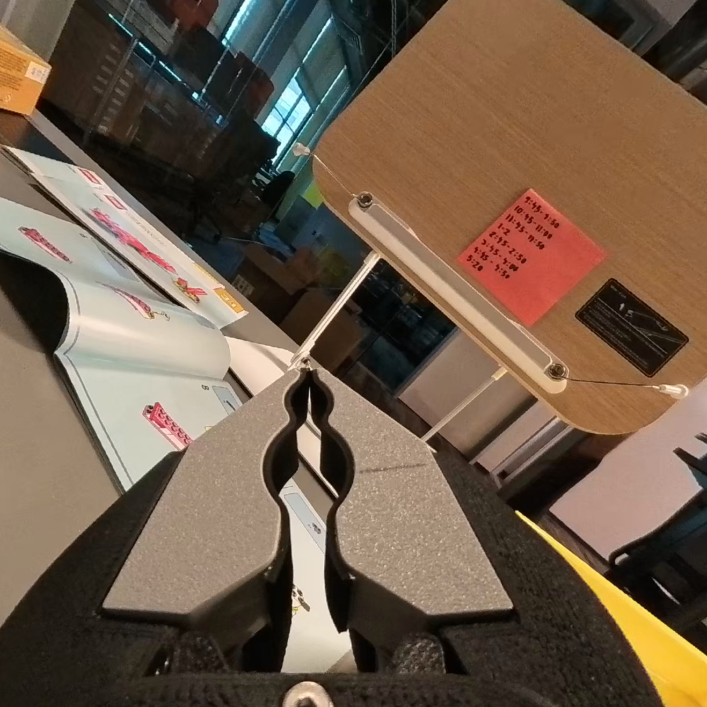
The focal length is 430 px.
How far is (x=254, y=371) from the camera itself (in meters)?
0.38

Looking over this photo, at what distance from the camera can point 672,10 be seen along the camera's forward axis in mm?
2371

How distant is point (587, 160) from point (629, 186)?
37 millimetres

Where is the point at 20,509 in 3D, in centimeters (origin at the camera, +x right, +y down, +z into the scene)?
(-11.9, 5.6, 13.6)

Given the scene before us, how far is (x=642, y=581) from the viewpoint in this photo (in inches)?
84.40

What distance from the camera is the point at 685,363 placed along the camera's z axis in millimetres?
339

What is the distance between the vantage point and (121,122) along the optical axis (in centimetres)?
348.6

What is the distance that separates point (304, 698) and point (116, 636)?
29 millimetres

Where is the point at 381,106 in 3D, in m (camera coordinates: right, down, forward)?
(0.018, -0.194, 0.387)

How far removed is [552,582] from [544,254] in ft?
1.08

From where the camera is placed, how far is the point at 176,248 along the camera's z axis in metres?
0.50

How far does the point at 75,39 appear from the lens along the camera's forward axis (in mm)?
3007

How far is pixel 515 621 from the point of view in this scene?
0.200 feet

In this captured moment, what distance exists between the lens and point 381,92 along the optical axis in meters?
0.39

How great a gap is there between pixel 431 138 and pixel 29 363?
0.33 metres

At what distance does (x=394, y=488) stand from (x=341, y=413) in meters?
0.03

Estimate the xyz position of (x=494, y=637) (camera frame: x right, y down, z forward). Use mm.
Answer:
(20, 41, 58)
